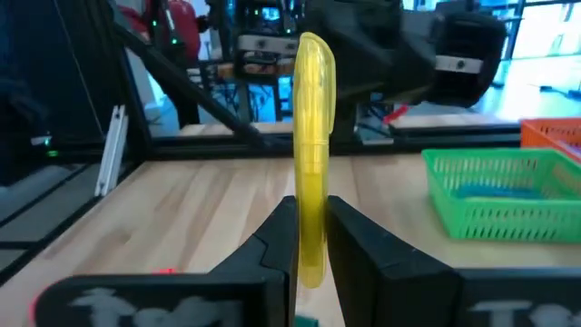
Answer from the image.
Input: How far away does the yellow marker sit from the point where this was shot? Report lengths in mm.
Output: 93
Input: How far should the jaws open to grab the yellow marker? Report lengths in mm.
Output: 11
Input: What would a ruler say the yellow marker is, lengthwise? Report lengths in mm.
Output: 87
